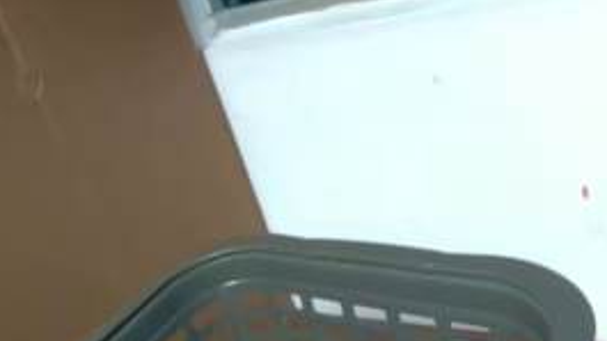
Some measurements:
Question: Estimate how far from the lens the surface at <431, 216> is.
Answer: 792 mm

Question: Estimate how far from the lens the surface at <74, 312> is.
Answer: 633 mm

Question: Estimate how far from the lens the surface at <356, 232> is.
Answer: 847 mm

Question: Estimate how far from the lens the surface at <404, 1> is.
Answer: 695 mm

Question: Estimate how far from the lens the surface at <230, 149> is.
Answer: 827 mm

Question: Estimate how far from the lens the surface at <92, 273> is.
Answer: 654 mm

